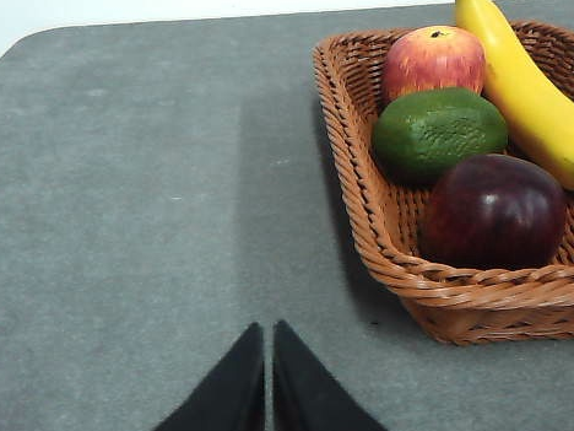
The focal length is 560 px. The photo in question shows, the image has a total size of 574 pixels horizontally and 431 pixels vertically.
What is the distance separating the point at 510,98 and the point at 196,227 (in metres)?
0.221

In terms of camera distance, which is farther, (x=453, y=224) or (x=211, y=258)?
(x=211, y=258)

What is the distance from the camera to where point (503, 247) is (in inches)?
9.95

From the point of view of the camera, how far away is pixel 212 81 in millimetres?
527

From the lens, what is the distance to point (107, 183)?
1.261ft

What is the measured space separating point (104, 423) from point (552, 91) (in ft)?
1.055

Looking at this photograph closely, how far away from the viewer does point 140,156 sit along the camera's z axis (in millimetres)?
414

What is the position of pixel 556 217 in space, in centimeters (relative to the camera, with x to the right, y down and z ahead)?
(11.8, 0.1, 25.0)

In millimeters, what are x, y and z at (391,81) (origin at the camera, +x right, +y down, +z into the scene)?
(72, -92, 385)

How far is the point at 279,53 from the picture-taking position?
0.582m

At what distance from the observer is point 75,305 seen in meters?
0.290

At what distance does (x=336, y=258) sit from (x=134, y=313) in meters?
0.114

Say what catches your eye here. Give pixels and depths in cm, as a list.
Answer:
- dark green fruit (438,133): 32.1 cm
- long yellow banana (530,93): 36.3 cm
- plum (496,211): 25.1 cm

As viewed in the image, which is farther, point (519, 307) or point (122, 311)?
point (122, 311)

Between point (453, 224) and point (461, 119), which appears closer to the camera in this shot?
point (453, 224)

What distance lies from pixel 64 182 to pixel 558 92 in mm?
335

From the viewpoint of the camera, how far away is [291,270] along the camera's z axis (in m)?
0.308

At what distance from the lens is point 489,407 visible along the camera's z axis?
237mm
